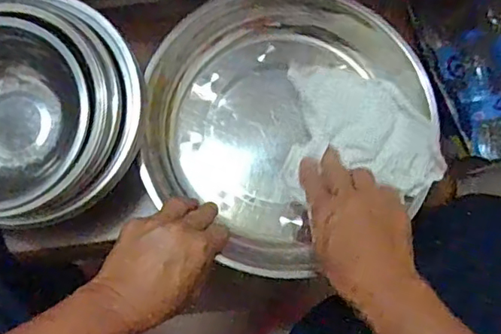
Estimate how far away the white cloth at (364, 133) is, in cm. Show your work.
Edges: (282, 168), (446, 167)
Physical span ≈ 14.9 cm
Span in pixels = √((446 - 282)² + (168 - 167)²) = 164 px
Focal length ≈ 550 px
Depth = focal length · physical span / span in pixels = 550 · 14.9 / 164 = 50.0 cm
